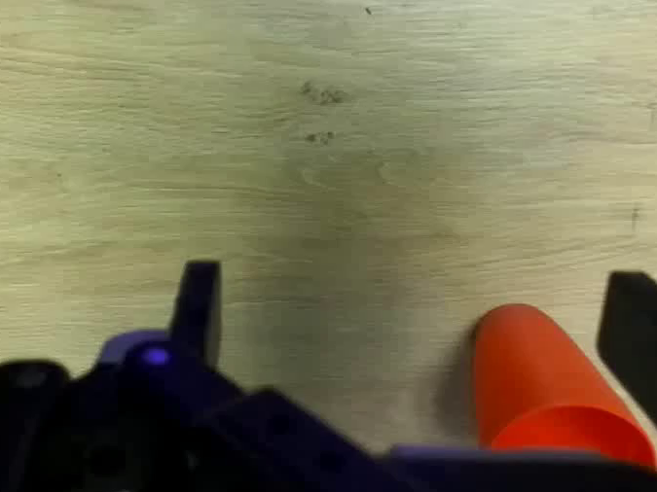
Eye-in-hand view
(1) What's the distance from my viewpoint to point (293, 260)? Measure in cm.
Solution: 46.8
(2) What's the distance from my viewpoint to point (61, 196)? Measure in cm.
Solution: 45.5
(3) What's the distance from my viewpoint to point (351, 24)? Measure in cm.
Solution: 41.2
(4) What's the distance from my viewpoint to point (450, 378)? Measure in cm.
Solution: 49.7
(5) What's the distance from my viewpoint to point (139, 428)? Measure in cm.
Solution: 11.1
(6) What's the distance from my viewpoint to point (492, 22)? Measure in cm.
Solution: 41.0
